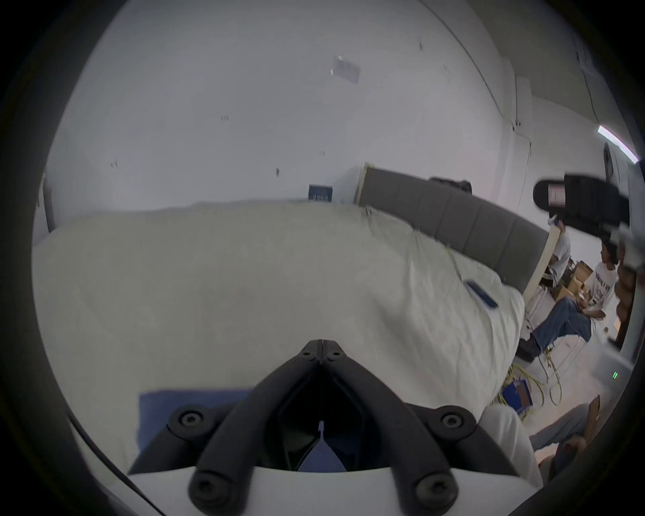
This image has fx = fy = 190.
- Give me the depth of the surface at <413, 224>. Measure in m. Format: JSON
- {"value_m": 0.907}
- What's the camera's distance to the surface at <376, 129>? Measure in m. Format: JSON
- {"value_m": 1.159}
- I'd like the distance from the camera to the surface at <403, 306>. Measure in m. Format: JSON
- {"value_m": 0.401}
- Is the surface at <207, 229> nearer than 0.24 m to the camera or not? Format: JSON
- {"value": false}
